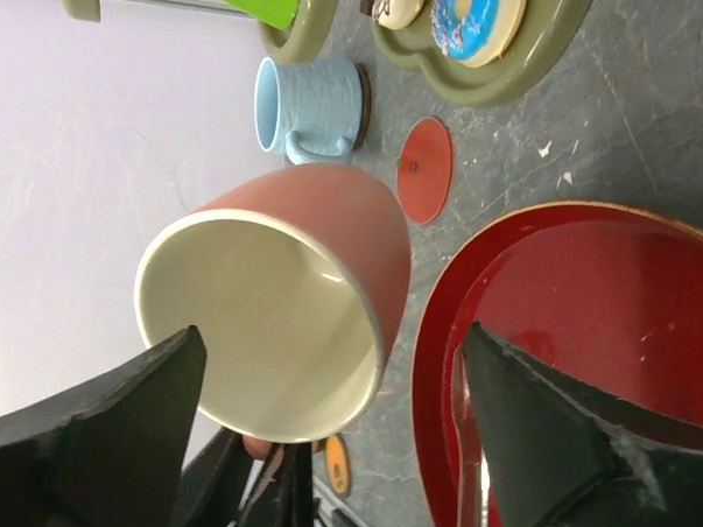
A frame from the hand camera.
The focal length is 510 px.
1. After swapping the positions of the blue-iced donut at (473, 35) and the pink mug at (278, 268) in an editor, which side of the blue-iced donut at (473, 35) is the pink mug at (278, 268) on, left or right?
right
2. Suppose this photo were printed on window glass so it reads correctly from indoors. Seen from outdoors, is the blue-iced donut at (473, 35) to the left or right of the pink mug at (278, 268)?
left
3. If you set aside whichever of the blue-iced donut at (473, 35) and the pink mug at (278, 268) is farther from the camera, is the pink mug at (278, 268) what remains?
yes
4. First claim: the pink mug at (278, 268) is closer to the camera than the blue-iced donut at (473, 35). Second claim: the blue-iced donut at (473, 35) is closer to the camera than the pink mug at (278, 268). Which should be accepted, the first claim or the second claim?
the first claim
